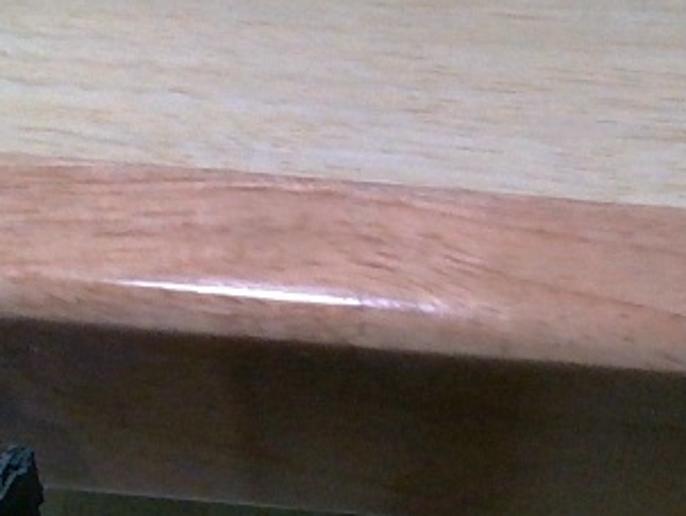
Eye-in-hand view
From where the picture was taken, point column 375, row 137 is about 135mm away.
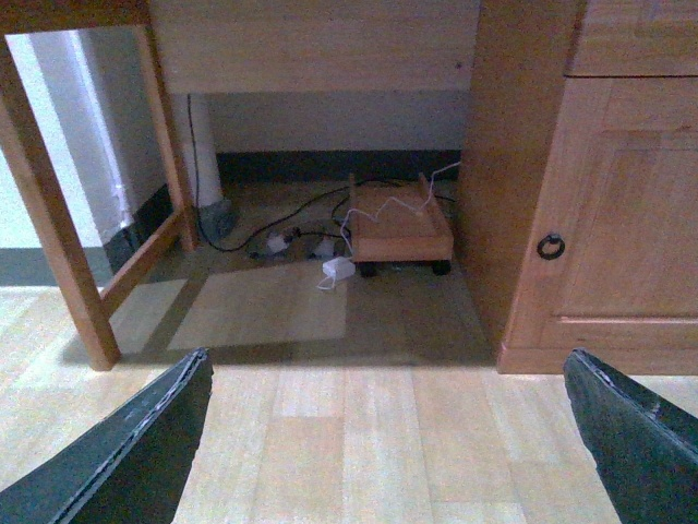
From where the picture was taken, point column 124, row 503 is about 69mm away.
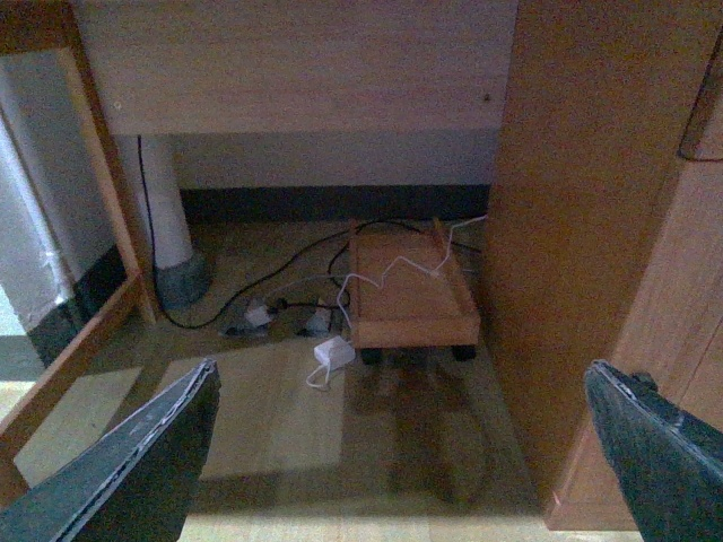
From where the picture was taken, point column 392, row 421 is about 788mm away.
